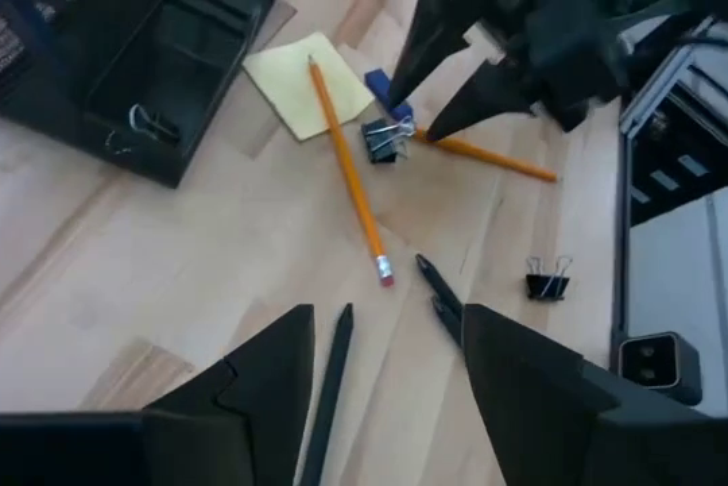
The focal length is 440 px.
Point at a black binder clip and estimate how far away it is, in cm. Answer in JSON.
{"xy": [545, 285], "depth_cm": 34.1}
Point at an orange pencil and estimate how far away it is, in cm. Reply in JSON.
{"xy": [341, 149], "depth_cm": 31.3}
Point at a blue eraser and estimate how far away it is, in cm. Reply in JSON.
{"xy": [378, 81], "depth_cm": 35.7}
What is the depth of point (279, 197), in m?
0.28
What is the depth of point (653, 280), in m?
1.99
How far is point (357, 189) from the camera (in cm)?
30.4
